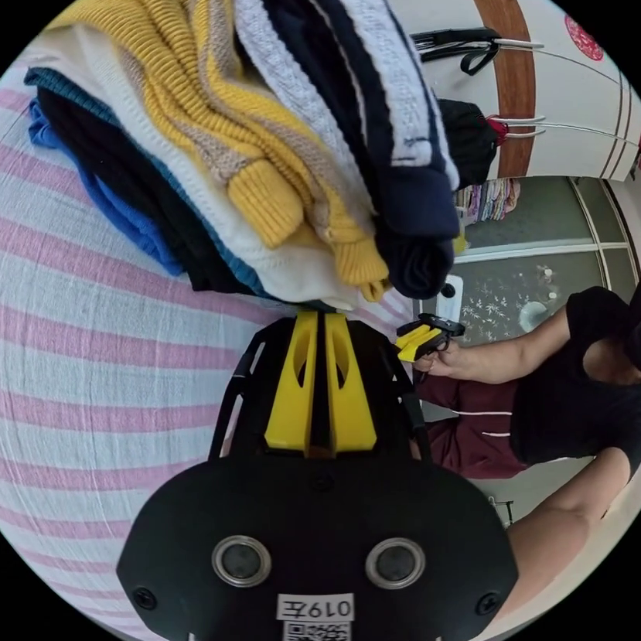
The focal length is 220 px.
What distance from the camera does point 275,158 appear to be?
66 mm

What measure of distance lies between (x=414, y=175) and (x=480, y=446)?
0.880m

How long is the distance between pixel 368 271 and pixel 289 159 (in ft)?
0.217

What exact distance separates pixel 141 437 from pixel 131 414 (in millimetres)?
18

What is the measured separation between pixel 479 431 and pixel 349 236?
0.856 metres

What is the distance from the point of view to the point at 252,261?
0.097 m

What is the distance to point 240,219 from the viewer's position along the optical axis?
3.05 inches

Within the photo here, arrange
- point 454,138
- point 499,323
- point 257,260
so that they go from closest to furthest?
point 257,260 < point 454,138 < point 499,323

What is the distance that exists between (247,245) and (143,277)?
7.8cm

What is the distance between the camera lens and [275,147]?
0.200 feet

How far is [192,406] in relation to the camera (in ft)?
0.428

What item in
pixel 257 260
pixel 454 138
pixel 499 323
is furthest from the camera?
pixel 499 323

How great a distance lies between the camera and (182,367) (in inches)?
4.98

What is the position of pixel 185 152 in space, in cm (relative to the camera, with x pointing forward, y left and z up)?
(5.2, 4.7, 5.8)

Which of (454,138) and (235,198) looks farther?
(454,138)

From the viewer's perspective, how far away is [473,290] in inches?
59.10

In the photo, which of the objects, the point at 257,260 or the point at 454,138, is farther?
the point at 454,138

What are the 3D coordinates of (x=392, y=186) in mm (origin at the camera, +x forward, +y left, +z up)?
(68, -27, 48)

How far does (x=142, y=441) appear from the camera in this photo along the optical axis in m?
0.096

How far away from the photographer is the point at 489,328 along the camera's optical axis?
56.15 inches

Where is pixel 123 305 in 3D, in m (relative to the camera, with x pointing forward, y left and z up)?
(0.093, 0.113, 0.008)

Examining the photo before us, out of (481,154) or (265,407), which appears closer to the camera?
(265,407)

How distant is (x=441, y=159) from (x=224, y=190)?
0.083 m
